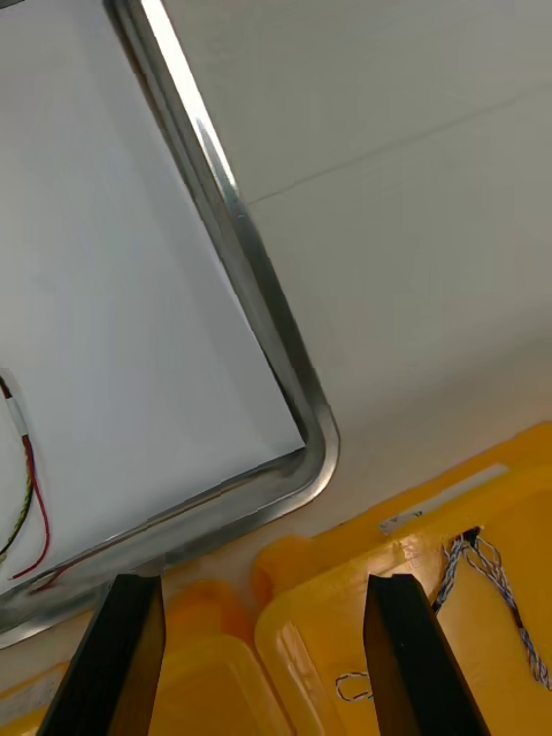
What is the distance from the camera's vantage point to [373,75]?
284 millimetres

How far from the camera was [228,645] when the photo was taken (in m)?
0.236

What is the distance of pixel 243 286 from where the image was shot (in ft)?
0.905

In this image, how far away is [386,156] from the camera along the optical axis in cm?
29.1

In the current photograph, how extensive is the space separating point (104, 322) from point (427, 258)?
21.2 cm

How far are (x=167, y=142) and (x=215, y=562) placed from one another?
0.871ft

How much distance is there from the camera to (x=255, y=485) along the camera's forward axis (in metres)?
0.286

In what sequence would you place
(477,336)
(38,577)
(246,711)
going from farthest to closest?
(477,336) → (38,577) → (246,711)

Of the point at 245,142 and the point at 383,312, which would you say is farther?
the point at 383,312

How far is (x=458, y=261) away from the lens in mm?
306

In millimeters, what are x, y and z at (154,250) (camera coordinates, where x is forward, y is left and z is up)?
(272, 67, 70)

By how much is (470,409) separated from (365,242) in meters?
0.139

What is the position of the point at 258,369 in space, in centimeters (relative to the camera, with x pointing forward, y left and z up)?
(28.7, 0.5, -0.1)

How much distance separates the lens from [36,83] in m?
0.251

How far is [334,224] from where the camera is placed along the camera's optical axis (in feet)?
0.951

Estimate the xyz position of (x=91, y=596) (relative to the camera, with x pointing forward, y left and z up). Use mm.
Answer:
(260, 101, -132)

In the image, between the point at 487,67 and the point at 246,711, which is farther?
the point at 487,67

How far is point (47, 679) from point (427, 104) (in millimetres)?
440

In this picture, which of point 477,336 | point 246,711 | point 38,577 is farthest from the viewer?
point 477,336

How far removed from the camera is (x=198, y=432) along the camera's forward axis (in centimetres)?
28.7

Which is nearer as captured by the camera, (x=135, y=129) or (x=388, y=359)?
(x=135, y=129)

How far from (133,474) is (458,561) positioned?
0.238m

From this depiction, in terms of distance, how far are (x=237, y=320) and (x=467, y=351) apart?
16.1cm
